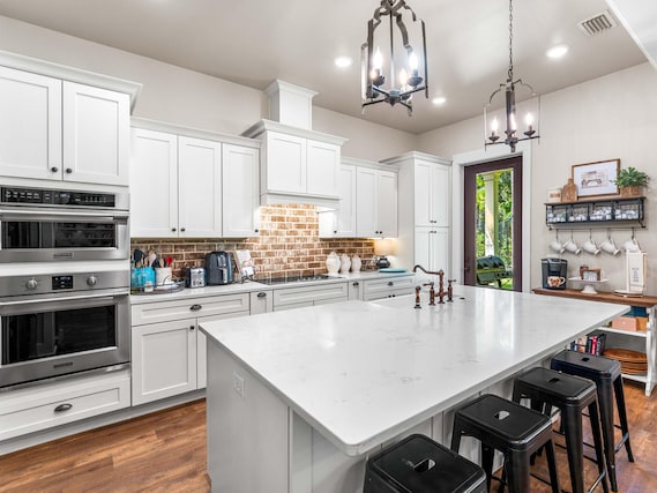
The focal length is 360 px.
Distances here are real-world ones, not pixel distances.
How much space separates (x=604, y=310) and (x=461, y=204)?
9.71 feet

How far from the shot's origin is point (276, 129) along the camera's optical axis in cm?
353

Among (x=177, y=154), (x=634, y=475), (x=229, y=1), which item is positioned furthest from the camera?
(x=177, y=154)

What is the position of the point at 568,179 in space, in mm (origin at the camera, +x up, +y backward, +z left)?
(715, -3725, -2563)

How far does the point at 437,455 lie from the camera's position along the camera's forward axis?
116cm

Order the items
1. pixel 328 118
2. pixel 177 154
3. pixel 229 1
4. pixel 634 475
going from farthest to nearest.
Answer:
pixel 328 118 → pixel 177 154 → pixel 229 1 → pixel 634 475

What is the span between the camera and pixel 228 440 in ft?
5.25

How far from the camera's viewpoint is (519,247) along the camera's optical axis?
428 cm

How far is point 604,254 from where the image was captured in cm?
350

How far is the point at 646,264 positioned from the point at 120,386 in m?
4.51

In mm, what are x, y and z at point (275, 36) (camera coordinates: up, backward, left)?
(1682, -2893, 420)

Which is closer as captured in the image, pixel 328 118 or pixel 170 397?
pixel 170 397

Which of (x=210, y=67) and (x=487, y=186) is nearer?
(x=210, y=67)

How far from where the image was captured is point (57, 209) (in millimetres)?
2401

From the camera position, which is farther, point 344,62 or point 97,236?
point 344,62

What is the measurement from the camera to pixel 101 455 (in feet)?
7.52

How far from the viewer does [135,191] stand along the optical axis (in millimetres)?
2937

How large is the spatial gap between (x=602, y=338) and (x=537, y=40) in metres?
2.73

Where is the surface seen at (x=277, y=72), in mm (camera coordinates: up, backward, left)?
(1682, -3486, 485)

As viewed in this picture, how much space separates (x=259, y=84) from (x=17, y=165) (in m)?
2.23

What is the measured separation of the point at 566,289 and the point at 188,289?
12.3 feet

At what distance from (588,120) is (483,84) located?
1.14 m

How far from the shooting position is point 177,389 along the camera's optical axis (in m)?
2.87
